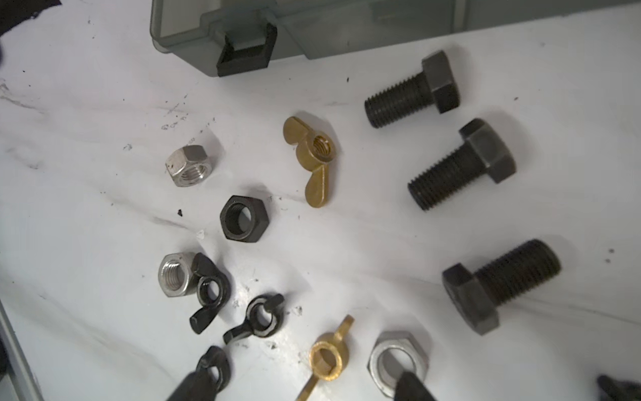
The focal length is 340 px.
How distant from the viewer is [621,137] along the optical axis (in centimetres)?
14.6

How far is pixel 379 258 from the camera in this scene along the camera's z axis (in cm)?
17.1

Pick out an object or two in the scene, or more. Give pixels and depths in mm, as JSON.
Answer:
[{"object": "brass wing nut", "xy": [310, 157], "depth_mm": 170}, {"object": "black hex nut", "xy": [246, 219], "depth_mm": 197}]

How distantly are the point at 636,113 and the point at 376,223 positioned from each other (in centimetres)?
11.2

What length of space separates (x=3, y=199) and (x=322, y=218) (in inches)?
11.40

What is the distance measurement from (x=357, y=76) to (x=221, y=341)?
0.525 feet

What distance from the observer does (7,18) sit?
11.8 centimetres

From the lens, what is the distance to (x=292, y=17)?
15.0 centimetres

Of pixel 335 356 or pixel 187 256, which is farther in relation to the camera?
pixel 187 256

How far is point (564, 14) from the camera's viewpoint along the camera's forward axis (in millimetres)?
155

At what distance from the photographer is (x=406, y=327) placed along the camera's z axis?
16.4 cm

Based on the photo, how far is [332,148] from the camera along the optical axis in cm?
17.8

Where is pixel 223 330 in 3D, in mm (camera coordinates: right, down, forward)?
(-57, 70, 195)

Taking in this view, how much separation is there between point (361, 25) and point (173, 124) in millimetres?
137

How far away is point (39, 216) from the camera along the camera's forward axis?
0.256 m

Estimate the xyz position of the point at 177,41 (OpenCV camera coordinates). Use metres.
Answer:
(-0.073, -0.075, 0.166)

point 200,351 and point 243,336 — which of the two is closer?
point 243,336

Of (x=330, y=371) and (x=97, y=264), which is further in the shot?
(x=97, y=264)
